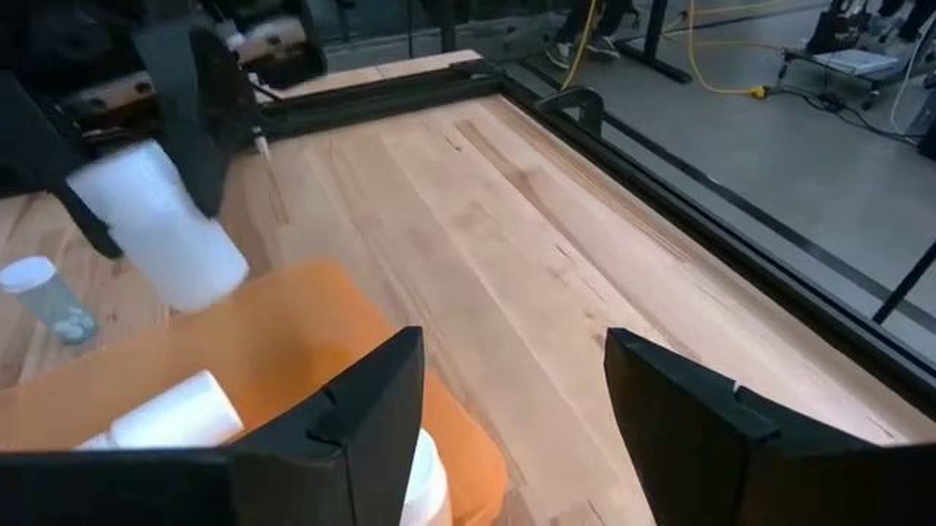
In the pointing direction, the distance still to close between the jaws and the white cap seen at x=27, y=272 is 7 inches.
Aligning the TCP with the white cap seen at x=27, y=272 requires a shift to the left.
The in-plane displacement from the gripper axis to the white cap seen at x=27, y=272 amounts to 12 inches to the left and 2 inches down.
